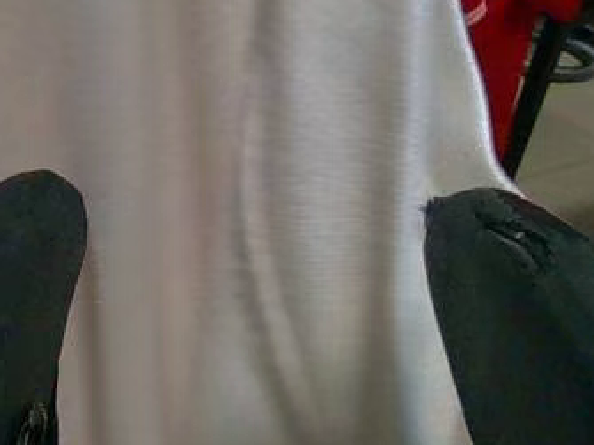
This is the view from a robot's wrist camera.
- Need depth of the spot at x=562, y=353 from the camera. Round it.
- about 7 cm
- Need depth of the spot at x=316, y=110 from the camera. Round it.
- about 13 cm
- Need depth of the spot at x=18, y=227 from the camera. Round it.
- about 8 cm
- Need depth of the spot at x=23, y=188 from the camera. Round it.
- about 11 cm
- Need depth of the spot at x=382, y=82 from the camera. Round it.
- about 13 cm
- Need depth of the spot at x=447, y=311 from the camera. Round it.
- about 10 cm
